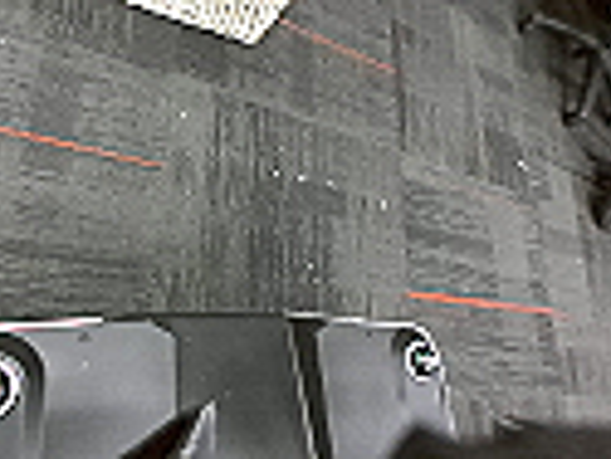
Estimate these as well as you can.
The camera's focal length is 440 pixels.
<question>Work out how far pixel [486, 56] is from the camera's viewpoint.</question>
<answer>158.9 centimeters.</answer>
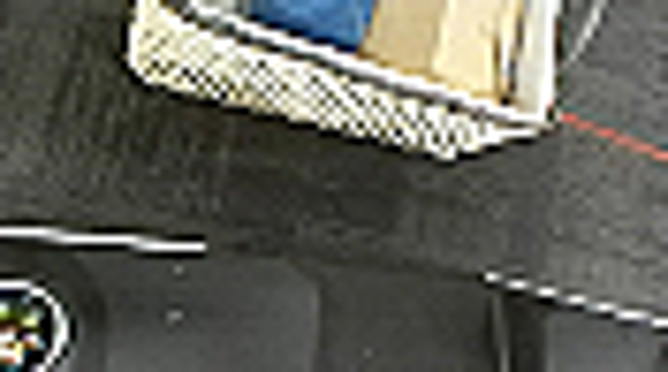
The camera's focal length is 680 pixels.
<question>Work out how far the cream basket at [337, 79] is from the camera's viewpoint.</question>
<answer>60.4 centimeters.</answer>
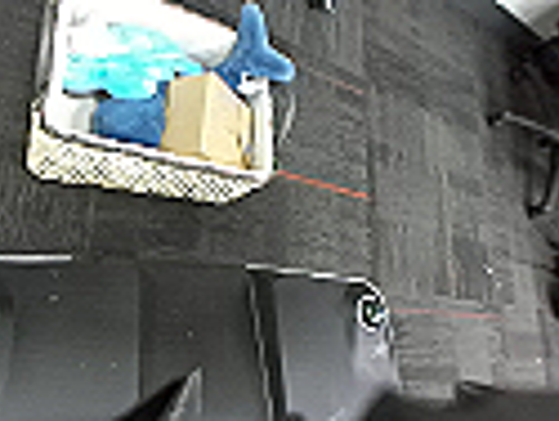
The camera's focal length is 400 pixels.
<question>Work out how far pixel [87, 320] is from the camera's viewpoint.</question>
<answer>41.0 centimeters.</answer>
